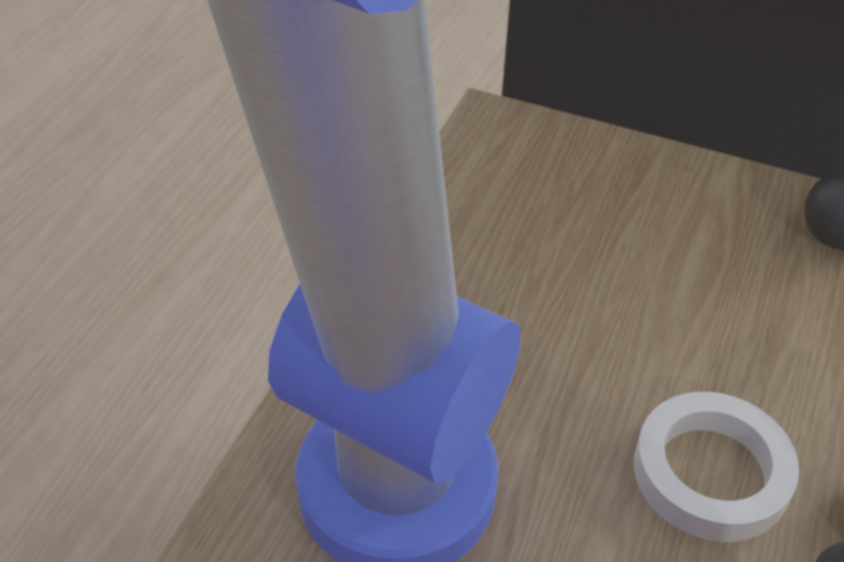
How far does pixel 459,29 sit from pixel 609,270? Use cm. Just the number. 177.9
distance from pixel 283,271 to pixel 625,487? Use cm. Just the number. 131.8
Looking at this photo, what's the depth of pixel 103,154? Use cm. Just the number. 221.8
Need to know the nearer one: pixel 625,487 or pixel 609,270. pixel 625,487
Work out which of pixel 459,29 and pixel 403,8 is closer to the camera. pixel 403,8
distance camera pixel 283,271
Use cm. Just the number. 198.7
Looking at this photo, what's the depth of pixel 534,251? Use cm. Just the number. 91.1
